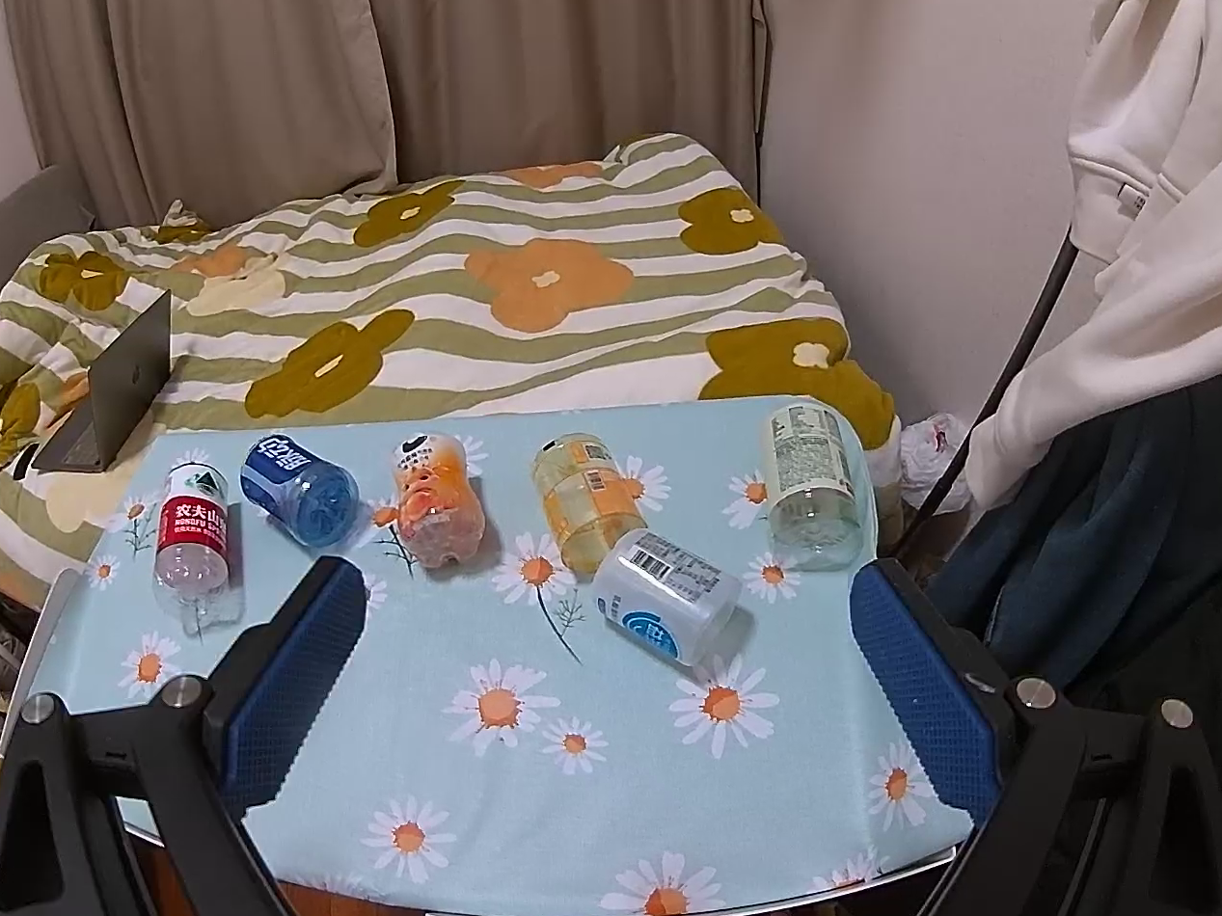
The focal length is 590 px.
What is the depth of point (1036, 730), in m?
0.06
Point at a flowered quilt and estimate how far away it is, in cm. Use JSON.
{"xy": [446, 302], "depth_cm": 92.0}
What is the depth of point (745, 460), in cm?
45.7
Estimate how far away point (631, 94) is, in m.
1.46
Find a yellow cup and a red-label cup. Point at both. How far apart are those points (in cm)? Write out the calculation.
Yellow cup: at (585, 504), depth ≈ 36.4 cm
Red-label cup: at (195, 529), depth ≈ 35.6 cm
Offset across the image ≈ 29.3 cm
Depth offset = 36.4 − 35.6 = 0.8 cm
Total distance = √(offset across the image² + depth offset²) = √(29.3² + 0.8²) = 29.3 cm
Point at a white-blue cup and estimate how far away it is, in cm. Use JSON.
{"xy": [669, 596], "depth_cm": 31.2}
